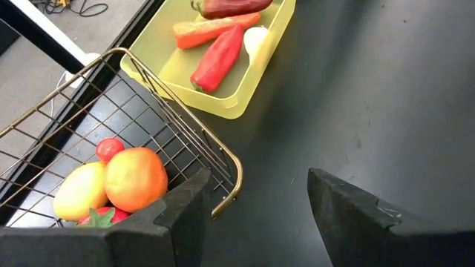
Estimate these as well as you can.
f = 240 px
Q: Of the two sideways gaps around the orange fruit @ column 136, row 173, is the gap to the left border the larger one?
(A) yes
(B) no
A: B
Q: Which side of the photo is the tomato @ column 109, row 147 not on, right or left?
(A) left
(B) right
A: B
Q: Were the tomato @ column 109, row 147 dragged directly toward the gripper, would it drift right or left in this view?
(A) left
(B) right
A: B
